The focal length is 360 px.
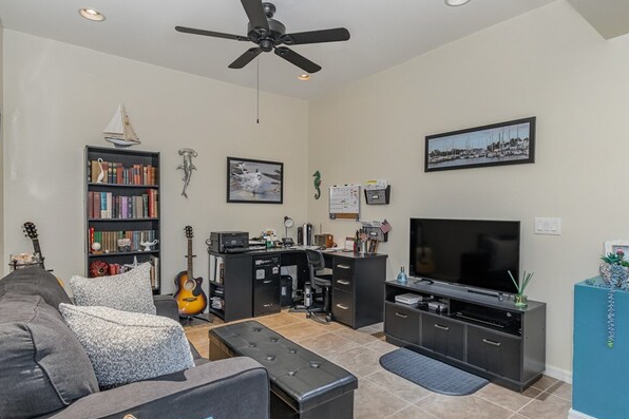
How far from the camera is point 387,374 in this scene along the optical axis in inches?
111

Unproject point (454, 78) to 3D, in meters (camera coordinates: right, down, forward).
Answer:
(1.34, -1.25, 3.49)

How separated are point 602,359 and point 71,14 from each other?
455 centimetres

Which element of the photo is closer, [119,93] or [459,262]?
[459,262]

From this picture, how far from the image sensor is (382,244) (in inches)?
165

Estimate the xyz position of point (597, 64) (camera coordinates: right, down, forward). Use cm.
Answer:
(200, -102, 260)

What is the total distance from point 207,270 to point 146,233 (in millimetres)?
893

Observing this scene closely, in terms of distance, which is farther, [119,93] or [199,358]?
[119,93]

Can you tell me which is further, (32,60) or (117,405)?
(32,60)

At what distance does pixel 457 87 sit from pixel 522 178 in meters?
1.09

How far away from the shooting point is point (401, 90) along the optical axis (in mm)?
3995

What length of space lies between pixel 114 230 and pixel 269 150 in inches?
86.7

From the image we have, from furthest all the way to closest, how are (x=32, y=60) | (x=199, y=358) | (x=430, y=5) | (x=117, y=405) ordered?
(x=32, y=60) > (x=430, y=5) > (x=199, y=358) > (x=117, y=405)

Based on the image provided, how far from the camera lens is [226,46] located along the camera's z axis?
3588mm

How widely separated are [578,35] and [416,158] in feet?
5.29

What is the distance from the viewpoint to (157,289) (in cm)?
384

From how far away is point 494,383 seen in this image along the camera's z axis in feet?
8.79

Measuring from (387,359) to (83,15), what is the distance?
3867mm

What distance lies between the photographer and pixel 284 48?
2.82 m

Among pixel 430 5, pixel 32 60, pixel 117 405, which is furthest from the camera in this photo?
pixel 32 60

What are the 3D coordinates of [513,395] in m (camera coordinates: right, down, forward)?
(1.38, 1.29, 2.51)

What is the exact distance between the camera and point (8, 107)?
3288 mm

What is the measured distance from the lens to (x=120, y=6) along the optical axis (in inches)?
113
